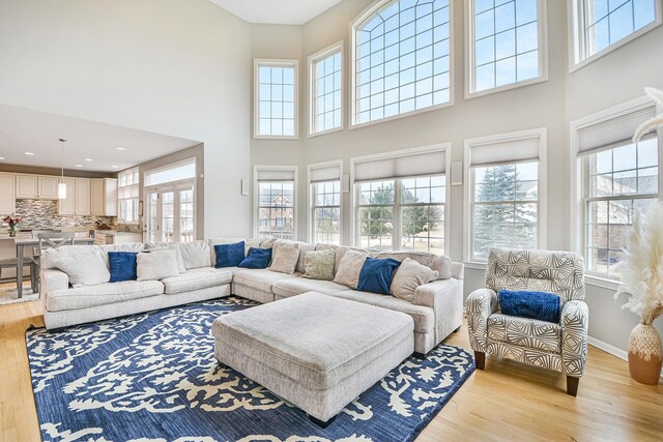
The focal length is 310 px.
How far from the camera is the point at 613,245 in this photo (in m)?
3.02

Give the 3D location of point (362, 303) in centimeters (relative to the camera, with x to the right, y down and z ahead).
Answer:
(29, 78, 290)

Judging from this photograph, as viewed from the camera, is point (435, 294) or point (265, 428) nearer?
point (265, 428)

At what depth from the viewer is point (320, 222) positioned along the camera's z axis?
19.3ft

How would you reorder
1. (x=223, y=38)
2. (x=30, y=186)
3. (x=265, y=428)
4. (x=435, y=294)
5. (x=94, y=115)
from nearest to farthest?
(x=265, y=428) < (x=435, y=294) < (x=94, y=115) < (x=223, y=38) < (x=30, y=186)

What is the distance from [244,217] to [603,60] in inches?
218

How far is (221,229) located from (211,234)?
20cm

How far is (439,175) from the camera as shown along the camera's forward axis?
14.4 feet

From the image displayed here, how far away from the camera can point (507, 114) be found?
3.79 m

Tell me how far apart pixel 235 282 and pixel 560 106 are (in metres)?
4.71

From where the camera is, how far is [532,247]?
3.68 metres

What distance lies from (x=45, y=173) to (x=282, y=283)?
27.7ft

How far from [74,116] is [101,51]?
3.36 feet

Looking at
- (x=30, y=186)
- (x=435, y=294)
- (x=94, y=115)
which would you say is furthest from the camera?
(x=30, y=186)

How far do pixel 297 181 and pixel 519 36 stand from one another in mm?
4025

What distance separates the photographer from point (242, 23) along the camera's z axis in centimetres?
603

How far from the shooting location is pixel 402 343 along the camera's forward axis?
2549 mm

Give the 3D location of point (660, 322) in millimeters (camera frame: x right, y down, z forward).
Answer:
(2684, 828, 2521)

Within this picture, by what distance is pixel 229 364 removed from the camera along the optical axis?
2.44 m

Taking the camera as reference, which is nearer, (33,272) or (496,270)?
(496,270)

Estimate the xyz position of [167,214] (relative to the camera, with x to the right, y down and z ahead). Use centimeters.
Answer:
(-356, -13, 670)

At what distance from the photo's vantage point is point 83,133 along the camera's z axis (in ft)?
16.0

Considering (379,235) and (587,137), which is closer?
(587,137)
